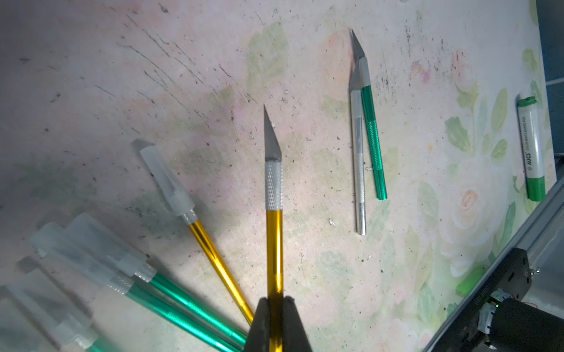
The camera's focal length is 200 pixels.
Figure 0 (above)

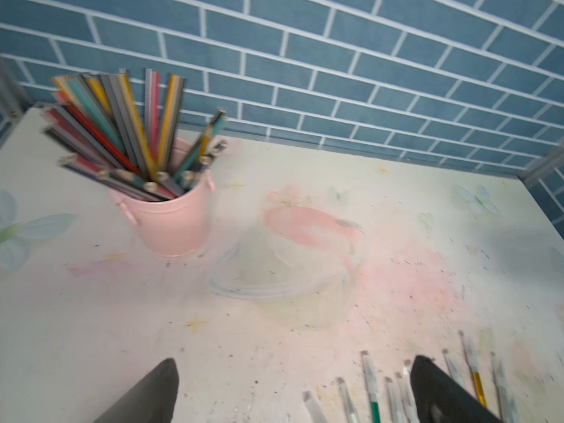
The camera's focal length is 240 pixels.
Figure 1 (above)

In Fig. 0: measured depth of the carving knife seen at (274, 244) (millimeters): 83
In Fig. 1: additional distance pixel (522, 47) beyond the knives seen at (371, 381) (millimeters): 114
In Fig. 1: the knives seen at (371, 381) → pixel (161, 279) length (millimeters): 289
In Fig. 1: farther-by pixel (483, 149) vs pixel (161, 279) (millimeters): 273
